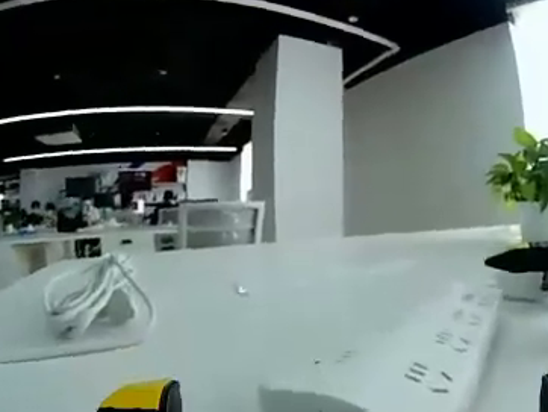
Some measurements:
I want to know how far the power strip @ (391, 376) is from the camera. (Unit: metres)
0.12 m
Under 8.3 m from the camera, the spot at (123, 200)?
Yes
